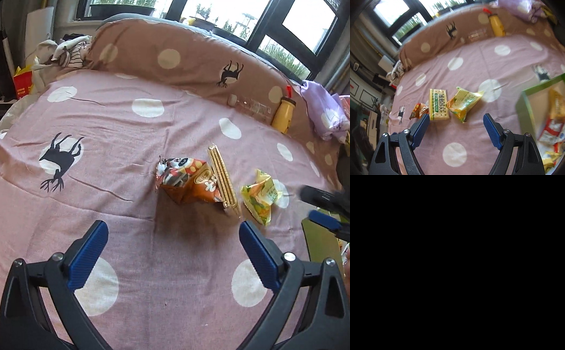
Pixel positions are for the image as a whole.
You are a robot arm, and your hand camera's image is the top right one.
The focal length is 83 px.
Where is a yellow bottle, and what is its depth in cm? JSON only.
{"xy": [497, 27], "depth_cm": 28.9}
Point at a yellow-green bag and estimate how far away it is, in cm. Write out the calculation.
Position in the image: (464, 102)
Edge pixels: (455, 94), (472, 106)
Size in pixels = √((472 − 455)² + (106 − 94)²) = 21 px
Real size ≈ 5.5 cm
Distance from the camera = focal length × real size / size in pixels = 83 × 5.5 / 21 = 21.7 cm
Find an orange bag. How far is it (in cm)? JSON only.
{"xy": [419, 110], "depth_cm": 23.1}
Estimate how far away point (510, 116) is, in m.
0.157
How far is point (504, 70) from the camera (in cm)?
22.1
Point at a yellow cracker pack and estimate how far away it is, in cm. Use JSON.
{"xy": [438, 104], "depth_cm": 23.4}
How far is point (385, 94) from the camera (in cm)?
162.9
